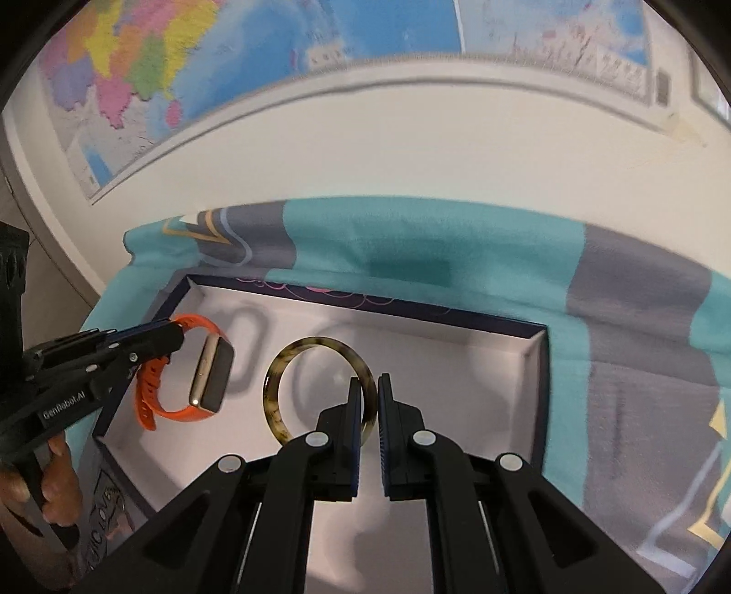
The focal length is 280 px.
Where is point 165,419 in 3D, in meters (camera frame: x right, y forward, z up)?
(-0.162, 0.171, -0.083)

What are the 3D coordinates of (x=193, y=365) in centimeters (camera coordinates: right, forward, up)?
(-14.5, 19.9, -4.1)

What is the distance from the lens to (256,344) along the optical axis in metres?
0.197

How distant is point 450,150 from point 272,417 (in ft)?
0.661

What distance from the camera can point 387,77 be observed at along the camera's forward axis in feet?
0.441

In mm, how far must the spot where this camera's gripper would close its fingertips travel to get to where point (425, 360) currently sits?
50

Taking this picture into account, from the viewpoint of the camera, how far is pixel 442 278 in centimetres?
22.4

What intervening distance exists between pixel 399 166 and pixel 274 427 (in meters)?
0.194

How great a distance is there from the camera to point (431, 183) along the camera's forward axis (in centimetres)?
19.1

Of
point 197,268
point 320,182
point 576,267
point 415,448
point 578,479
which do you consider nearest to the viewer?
point 415,448

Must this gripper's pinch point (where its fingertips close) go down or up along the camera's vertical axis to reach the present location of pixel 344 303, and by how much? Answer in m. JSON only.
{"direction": "up", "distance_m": 0.044}

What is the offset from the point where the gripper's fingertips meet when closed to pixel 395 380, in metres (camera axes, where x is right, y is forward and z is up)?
(0.016, 0.032, -0.001)

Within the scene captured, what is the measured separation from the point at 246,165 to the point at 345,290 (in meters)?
0.175

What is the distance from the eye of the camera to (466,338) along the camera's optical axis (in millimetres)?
159

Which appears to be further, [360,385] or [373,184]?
[373,184]

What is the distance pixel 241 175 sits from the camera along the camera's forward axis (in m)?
0.236

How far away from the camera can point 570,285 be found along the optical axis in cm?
18.2

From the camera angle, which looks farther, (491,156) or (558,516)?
(491,156)

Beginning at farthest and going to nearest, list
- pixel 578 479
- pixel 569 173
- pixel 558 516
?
pixel 569 173 → pixel 578 479 → pixel 558 516

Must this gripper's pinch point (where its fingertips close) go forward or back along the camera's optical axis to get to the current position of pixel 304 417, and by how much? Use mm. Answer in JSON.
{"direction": "forward", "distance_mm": 28}

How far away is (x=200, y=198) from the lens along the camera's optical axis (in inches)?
10.94

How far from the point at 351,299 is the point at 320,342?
0.048 metres

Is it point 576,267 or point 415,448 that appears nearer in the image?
point 415,448

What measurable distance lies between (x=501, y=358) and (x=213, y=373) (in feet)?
0.536

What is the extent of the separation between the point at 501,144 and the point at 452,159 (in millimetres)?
38

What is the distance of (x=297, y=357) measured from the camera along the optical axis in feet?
0.602

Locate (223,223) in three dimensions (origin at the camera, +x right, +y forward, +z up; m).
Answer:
(-0.160, 0.271, 0.103)
